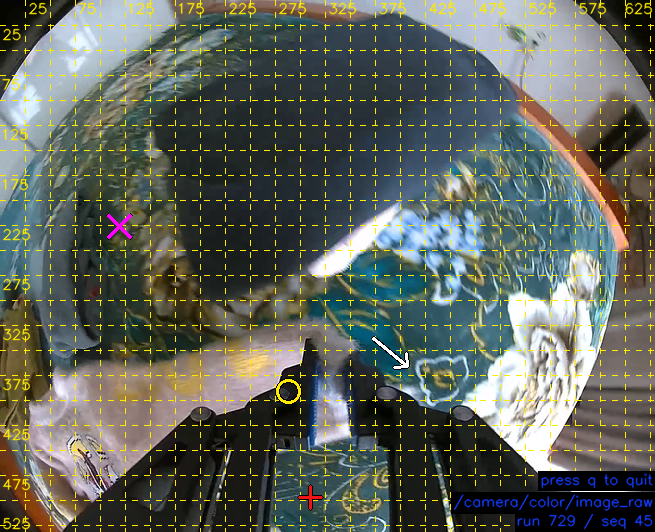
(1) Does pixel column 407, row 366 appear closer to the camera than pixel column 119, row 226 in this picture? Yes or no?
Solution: Yes
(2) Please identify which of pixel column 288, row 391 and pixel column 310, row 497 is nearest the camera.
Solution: Pixel column 288, row 391.
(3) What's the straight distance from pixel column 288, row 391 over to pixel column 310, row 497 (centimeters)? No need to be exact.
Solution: Roughly 22 cm.
